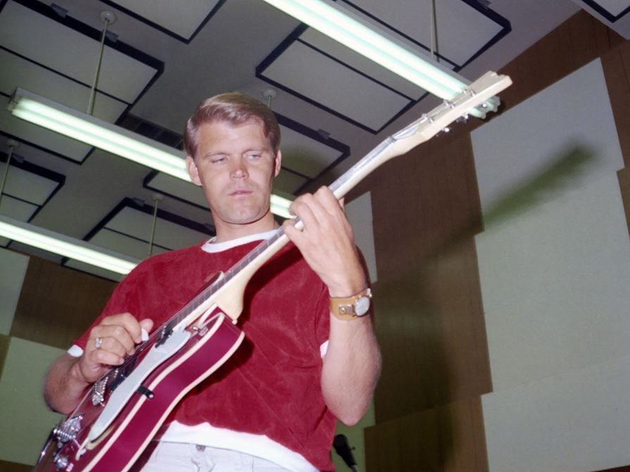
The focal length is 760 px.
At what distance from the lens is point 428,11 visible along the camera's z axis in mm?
4394

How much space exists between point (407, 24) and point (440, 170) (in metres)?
1.12

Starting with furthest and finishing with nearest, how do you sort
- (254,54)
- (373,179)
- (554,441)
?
(373,179)
(254,54)
(554,441)

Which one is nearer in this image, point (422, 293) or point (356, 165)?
point (356, 165)

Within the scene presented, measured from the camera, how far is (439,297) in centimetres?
484

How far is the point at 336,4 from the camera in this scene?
3283 mm

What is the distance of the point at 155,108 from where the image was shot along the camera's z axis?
532 centimetres

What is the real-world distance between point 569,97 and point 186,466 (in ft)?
12.4

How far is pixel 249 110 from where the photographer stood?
5.77ft

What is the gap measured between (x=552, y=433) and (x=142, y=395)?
9.77ft

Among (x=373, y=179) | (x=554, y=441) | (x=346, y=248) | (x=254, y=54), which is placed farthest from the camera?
(x=373, y=179)

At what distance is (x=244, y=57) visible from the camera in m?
4.88

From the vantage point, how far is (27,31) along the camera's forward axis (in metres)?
4.59

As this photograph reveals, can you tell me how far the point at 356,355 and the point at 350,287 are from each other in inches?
5.0

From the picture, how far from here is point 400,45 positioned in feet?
11.5

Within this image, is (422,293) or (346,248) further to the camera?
(422,293)

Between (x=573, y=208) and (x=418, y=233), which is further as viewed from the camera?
(x=418, y=233)

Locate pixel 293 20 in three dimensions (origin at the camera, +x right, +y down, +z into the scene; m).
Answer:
(-0.13, -1.28, 4.51)

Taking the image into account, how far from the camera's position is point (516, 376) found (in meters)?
4.14

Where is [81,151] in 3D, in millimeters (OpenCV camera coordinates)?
(-1706, -622, 5559)

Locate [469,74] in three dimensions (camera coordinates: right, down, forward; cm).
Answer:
(101, -106, 498)

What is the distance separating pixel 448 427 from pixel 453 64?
227 cm

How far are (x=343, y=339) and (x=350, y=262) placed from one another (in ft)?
0.44
